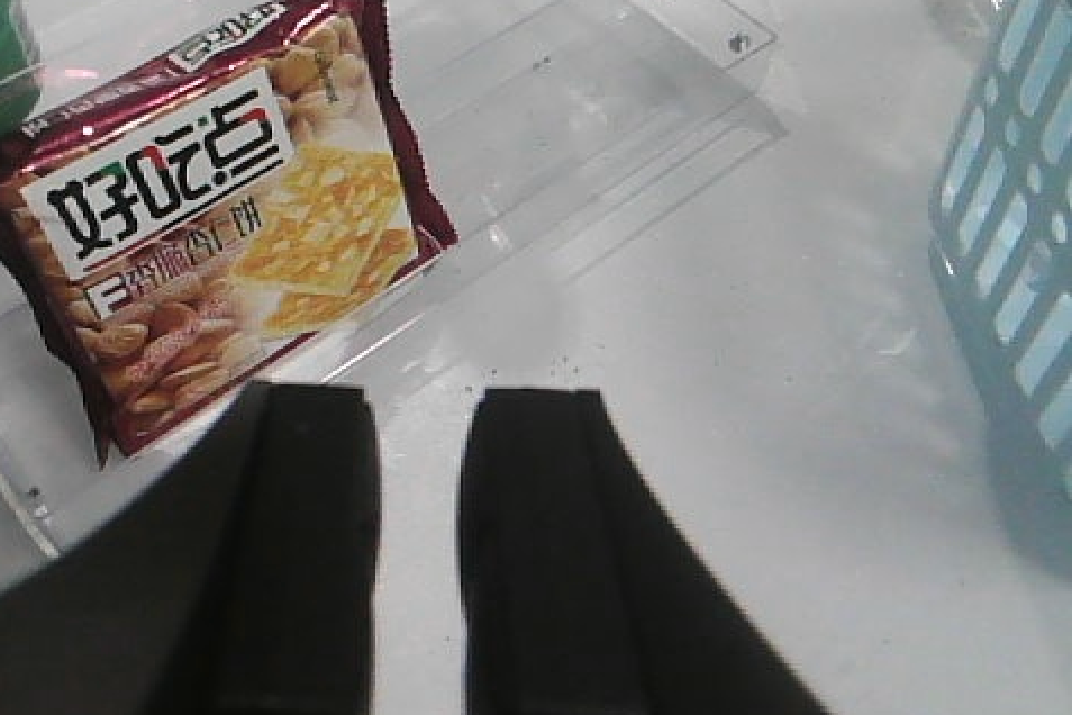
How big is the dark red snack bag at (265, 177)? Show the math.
Actual size ≈ 13.3 cm
Edge pixels: (35, 313), (397, 100)
Size in pixels = √((397 − 35)² + (313 − 100)²) = 420 px
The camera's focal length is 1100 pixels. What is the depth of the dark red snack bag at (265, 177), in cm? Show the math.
Depth = focal length × actual size ÷ size in pixels = 1100 × 13.3 ÷ 420 = 34.8 cm
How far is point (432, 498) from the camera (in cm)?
37.7
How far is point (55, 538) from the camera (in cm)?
36.8
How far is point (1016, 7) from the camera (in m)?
0.348
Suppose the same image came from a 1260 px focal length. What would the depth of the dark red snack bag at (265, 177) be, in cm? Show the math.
Depth = focal length × actual size ÷ size in pixels = 1260 × 13.3 ÷ 420 = 39.9 cm
